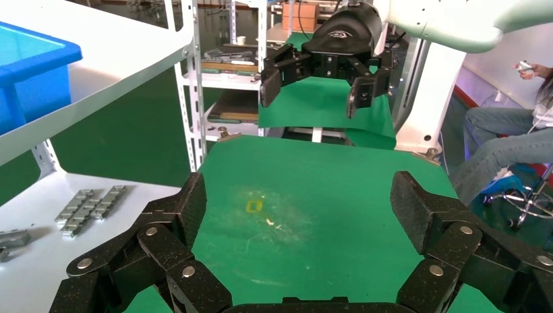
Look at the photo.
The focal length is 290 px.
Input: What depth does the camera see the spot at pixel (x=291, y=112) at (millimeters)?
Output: Close to 1423 mm.
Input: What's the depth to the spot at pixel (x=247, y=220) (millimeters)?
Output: Maybe 563 mm.
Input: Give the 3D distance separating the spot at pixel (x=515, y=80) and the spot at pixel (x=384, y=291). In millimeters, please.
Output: About 3343 mm apart.
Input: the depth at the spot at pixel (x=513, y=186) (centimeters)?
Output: Depth: 204.6 cm.
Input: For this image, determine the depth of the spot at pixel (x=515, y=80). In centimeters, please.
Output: The camera is 282.7 cm from the spot at pixel (x=515, y=80).
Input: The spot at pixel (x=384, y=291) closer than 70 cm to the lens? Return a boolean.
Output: true
